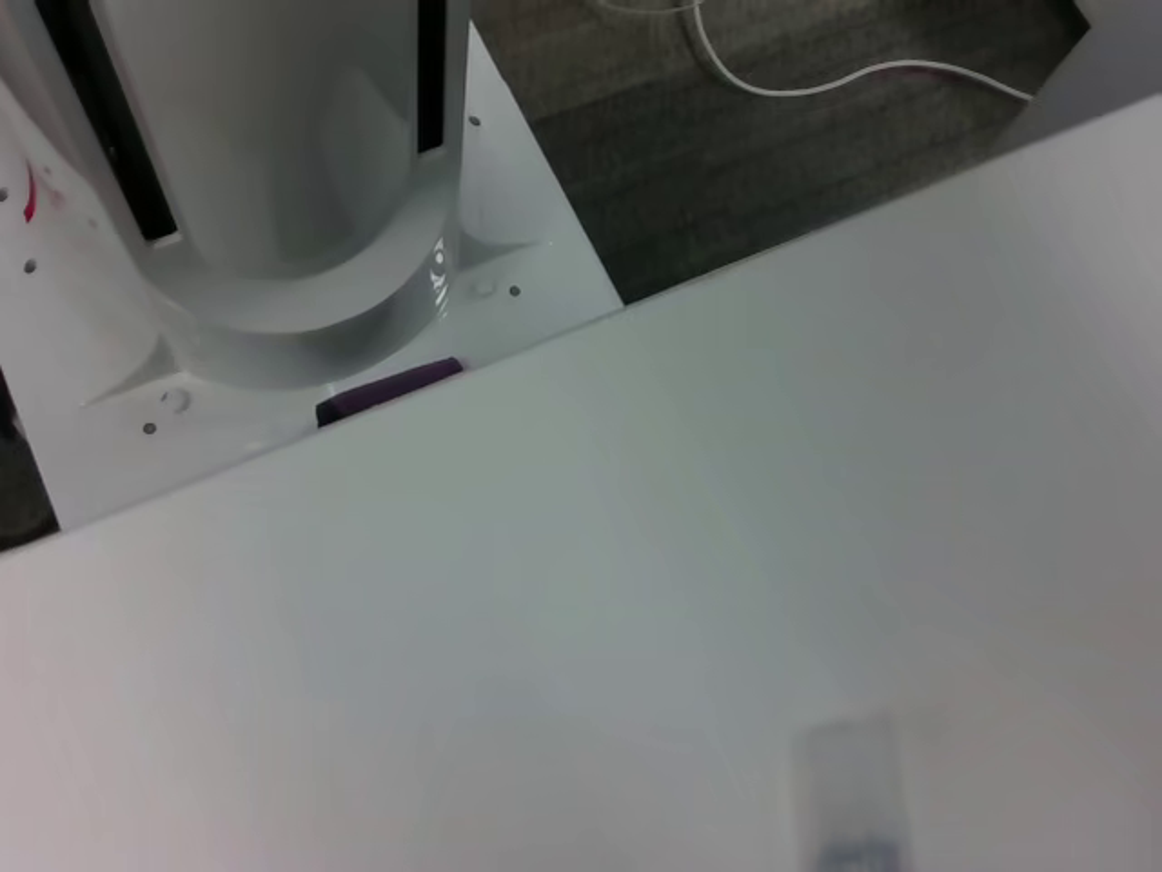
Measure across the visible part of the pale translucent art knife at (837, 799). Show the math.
Real span ≈ 1.9 cm
Edges: (796, 803), (901, 793)
Apparent span = √((901 − 796)² + (803 − 793)²) = 105 px
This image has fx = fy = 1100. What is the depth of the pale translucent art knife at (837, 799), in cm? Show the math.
Distance = focal length × real span / apparent span = 1100 × 1.9 / 105 = 19.9 cm
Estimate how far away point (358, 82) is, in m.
0.521
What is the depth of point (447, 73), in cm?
56.5
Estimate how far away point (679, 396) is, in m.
0.215
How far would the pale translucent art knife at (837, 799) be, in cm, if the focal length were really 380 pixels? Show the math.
Distance = focal length × real span / apparent span = 380 × 1.9 / 105 = 6.9 cm
